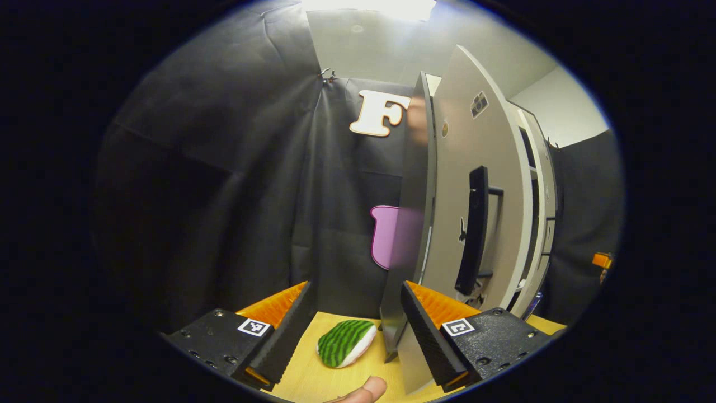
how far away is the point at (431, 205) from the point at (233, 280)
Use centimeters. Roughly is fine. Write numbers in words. fifty-four centimetres
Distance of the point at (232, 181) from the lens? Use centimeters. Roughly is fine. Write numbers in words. thirty-five centimetres
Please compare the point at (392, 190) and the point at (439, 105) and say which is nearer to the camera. the point at (439, 105)
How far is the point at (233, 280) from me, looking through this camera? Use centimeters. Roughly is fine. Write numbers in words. thirty-six centimetres
